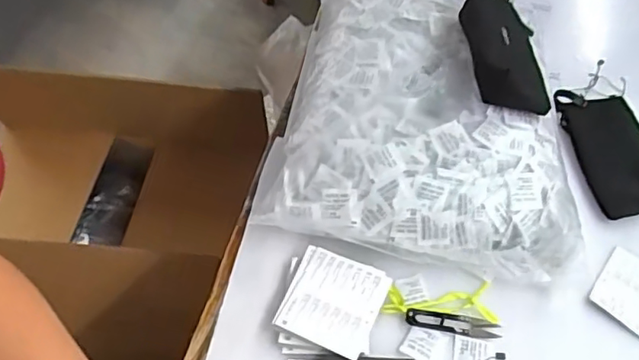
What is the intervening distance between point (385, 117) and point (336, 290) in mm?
217

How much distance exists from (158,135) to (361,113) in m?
0.73

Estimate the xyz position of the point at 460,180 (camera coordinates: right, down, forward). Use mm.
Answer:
(161, 0, 657)

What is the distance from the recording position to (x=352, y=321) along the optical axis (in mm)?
610

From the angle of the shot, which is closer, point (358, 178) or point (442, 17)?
point (358, 178)

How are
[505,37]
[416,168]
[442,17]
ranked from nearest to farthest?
1. [416,168]
2. [505,37]
3. [442,17]

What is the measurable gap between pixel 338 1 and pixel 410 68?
208mm

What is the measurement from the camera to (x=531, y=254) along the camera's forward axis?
0.65m

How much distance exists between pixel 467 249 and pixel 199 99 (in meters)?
0.71

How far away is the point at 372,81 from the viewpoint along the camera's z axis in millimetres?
761

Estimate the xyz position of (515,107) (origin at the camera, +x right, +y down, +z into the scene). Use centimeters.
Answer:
(24.5, -9.1, 71.4)

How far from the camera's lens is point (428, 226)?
2.143 feet

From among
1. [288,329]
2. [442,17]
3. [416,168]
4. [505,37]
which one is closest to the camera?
[288,329]

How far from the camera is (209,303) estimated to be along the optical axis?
65.0 centimetres

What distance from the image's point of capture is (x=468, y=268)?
65.2cm

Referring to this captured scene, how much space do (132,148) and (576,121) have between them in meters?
0.95

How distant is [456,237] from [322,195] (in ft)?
0.52

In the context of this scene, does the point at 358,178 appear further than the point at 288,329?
Yes

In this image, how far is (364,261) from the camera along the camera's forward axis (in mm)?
664

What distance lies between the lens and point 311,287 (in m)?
0.63

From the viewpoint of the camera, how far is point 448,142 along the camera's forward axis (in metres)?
0.68

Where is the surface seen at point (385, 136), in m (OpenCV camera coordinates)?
(0.078, -0.052, 0.682)

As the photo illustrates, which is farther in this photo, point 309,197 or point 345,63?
point 345,63
